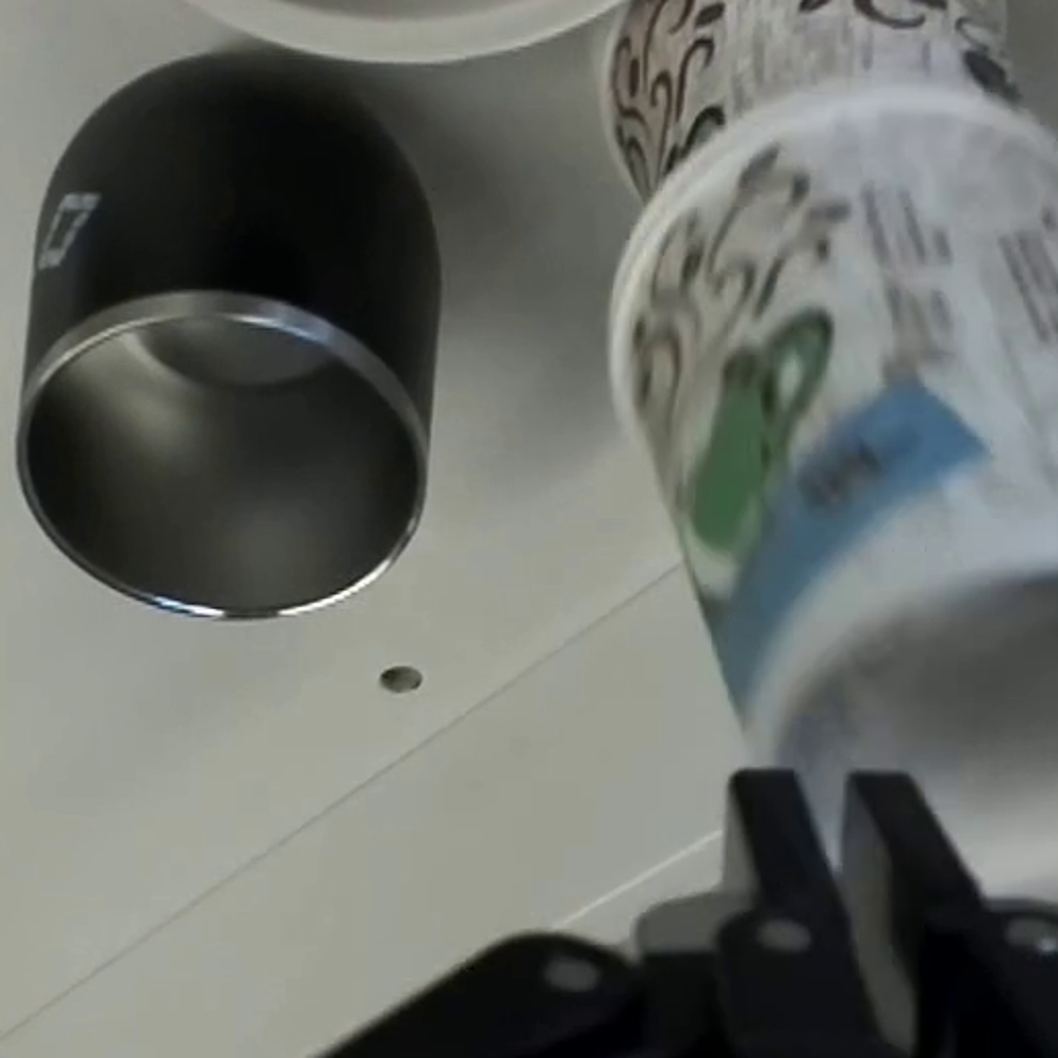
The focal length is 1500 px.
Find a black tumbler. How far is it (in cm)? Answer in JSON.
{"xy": [234, 281], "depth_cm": 28.1}
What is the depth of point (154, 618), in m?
0.49
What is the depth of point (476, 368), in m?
0.42
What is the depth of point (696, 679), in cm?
47.5
